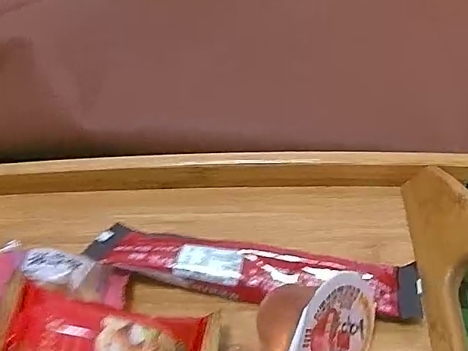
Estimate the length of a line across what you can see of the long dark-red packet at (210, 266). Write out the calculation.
Real size ≈ 15.7 cm
Endpoints: (86, 250), (419, 294)
Apparent size = √((419 − 86)² + (294 − 250)²) = 336 px
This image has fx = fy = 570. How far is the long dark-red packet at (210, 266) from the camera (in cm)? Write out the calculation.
Depth = focal length × real size / apparent size = 570 × 15.7 / 336 = 26.6 cm
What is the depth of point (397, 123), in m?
0.325
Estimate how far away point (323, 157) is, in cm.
30.5
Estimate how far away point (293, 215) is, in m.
0.295
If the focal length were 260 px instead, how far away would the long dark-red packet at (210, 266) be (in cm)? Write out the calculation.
Depth = focal length × real size / apparent size = 260 × 15.7 / 336 = 12.1 cm
